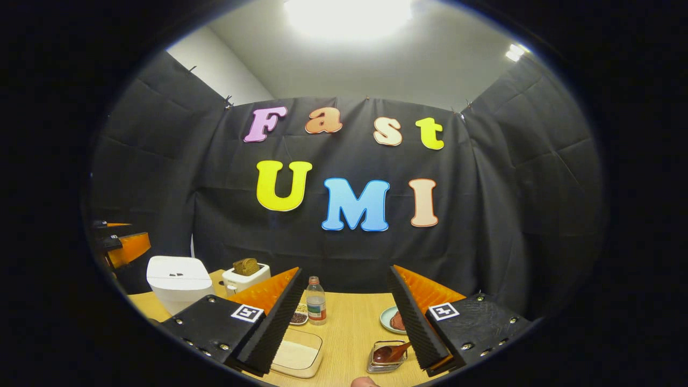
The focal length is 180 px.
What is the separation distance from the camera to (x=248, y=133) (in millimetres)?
934

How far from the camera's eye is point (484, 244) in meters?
0.669

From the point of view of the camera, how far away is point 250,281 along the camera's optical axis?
44.6 centimetres

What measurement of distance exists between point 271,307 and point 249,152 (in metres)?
1.068

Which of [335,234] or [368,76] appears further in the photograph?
[368,76]

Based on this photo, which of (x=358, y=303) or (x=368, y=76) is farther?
(x=368, y=76)

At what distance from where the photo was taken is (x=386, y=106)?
102.2 cm

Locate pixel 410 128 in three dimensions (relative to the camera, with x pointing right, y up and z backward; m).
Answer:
(0.430, 0.509, -0.982)

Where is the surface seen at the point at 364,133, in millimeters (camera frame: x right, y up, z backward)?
(116, 437, -968)

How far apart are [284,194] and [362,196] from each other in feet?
1.378

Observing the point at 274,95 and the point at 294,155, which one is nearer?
the point at 294,155

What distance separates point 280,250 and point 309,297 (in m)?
0.481

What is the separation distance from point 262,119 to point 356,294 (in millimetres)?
1292

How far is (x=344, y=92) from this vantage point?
220.7 cm

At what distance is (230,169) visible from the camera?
2.900ft

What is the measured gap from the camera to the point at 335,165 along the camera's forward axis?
3.033 feet

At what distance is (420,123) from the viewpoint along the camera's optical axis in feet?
3.241
